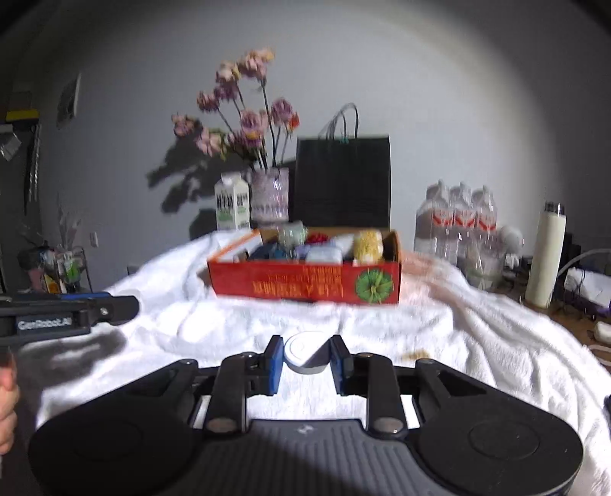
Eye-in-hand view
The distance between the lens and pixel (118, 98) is 99.4 cm.
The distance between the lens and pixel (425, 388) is 7.5 cm.
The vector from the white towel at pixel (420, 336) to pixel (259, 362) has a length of 28.1 cm.
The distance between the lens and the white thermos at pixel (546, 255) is 40.4 cm.
